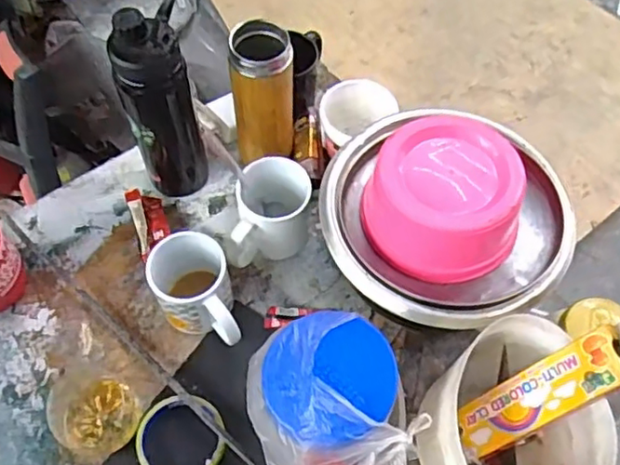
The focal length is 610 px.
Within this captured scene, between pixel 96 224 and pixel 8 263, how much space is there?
125 millimetres

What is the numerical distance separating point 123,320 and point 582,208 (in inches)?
52.35

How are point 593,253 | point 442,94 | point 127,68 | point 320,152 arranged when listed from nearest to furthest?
point 127,68
point 320,152
point 593,253
point 442,94

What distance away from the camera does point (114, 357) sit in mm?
668

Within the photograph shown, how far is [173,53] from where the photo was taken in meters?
0.586

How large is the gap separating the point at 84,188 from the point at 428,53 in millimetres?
1392

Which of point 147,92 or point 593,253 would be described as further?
point 593,253

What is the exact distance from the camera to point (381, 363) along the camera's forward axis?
533 mm

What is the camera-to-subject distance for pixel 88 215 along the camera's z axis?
0.754 metres

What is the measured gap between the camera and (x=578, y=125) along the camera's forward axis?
176.9 centimetres

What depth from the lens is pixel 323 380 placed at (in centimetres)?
51.9

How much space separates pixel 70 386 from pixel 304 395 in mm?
282

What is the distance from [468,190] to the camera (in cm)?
57.5

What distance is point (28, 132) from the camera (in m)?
0.996

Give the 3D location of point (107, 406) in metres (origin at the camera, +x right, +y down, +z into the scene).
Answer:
(-0.210, 0.181, 0.634)

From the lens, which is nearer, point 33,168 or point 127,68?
point 127,68

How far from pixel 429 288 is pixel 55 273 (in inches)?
16.74

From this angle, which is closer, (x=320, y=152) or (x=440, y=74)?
(x=320, y=152)

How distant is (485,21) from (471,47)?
190mm

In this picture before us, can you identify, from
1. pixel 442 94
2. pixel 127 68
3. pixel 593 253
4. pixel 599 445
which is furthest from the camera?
pixel 442 94

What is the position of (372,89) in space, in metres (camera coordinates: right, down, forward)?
(0.081, -0.184, 0.786)

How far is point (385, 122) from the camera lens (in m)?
0.690

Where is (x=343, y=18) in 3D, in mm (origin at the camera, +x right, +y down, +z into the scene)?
(111, -701, 1997)
